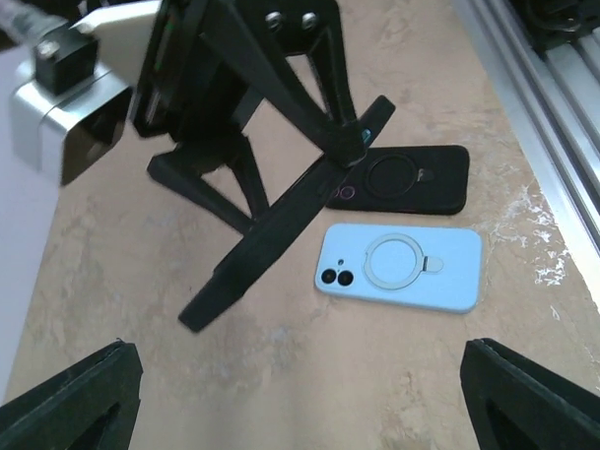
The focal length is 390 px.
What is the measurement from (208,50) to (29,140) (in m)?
0.08

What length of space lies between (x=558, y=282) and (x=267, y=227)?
0.940 ft

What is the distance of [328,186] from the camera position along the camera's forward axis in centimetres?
15.4

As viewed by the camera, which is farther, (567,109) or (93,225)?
(93,225)

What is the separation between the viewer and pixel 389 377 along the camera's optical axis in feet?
1.09

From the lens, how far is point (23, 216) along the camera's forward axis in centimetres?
61.9

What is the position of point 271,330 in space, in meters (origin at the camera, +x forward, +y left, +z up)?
(0.398, 0.030, -0.109)

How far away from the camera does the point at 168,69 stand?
0.17 metres

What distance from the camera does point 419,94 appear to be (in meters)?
0.45

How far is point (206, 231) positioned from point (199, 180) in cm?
29.3

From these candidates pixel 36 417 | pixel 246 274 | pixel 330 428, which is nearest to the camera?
pixel 36 417

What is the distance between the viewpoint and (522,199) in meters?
0.35

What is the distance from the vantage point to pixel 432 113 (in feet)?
1.42

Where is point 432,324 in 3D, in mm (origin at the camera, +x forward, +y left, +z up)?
(336, -115, -87)

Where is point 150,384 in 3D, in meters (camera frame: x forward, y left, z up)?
(0.430, 0.170, -0.181)

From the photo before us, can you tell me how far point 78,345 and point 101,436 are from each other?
509 mm

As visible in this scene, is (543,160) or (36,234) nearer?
(543,160)

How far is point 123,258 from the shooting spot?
1.778 ft

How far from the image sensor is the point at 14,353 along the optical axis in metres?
0.55

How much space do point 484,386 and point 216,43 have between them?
146 mm

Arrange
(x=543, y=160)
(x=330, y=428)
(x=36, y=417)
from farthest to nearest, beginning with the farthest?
(x=543, y=160)
(x=330, y=428)
(x=36, y=417)

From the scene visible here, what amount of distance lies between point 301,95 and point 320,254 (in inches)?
10.63
